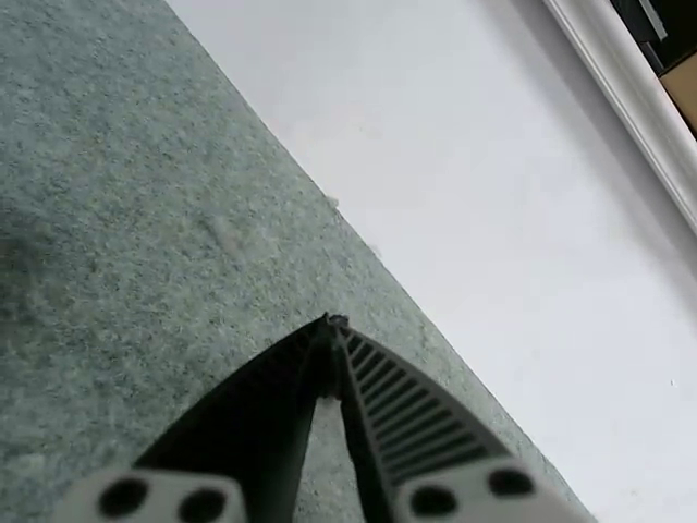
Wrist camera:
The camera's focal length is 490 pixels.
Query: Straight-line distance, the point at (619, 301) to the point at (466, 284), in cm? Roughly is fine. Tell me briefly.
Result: The 3D distance between the point at (619, 301) and the point at (466, 284) comes to 14 cm.
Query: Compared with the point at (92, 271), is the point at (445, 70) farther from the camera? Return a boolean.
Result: true
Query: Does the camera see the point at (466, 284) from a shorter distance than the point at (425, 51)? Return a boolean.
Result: false
